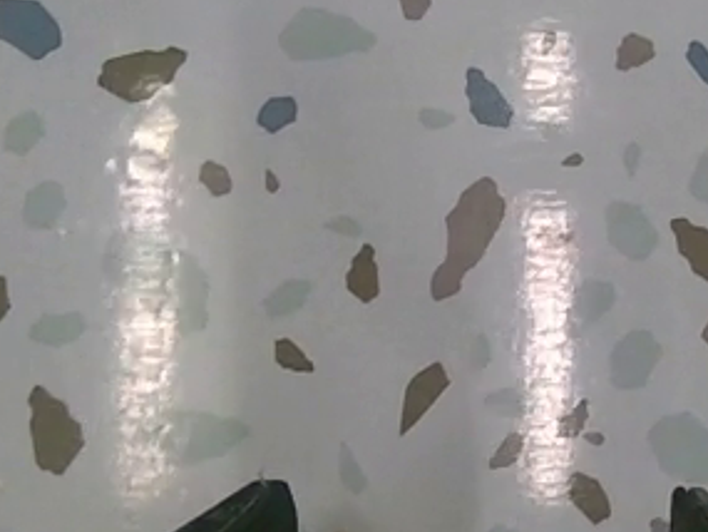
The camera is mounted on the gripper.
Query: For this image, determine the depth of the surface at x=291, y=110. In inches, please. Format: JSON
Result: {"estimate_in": 9.2}
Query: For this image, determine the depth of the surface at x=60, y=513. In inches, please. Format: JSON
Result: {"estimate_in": 8.8}
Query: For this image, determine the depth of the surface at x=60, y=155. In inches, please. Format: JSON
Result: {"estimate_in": 9.1}
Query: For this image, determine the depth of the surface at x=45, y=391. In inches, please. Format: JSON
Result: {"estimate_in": 8.9}
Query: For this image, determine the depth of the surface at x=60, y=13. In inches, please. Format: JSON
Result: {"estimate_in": 9.3}
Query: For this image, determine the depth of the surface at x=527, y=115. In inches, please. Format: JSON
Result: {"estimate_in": 9.3}
